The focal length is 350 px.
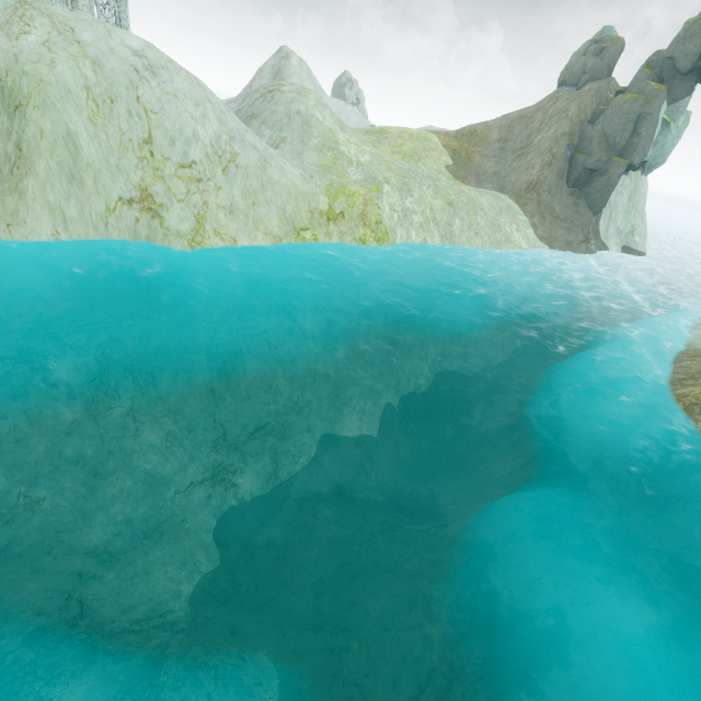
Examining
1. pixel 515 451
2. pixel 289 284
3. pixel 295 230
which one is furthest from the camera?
pixel 295 230

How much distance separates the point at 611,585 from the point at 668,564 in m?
1.98

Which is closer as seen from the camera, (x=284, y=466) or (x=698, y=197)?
(x=284, y=466)

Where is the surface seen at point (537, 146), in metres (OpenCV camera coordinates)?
(19.88, -21.75, 37.31)

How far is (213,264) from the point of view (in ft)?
59.2

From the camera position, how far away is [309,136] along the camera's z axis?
26.0 metres

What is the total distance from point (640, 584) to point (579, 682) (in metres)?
2.85

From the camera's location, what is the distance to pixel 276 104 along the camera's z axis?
26.2 metres

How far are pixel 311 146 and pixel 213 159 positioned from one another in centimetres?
946

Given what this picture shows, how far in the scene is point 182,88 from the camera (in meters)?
18.2

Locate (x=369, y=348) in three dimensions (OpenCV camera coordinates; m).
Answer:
(1.20, -0.10, 21.86)

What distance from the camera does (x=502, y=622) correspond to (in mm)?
9508

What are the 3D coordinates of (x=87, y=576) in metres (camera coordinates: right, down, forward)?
(-7.84, 6.73, 10.43)

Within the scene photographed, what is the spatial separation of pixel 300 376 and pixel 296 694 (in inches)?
479

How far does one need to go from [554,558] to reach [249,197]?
69.9ft

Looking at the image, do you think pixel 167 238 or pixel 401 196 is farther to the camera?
pixel 401 196

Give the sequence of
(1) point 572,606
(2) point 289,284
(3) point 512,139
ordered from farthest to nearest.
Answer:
1. (3) point 512,139
2. (2) point 289,284
3. (1) point 572,606

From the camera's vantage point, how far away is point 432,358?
78.2 feet

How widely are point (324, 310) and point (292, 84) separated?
19971 mm

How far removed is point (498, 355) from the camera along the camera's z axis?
85.5ft

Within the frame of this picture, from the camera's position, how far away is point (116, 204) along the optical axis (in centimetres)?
1680

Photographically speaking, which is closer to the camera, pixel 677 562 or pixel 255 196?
pixel 677 562

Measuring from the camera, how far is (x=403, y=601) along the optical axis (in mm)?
10977
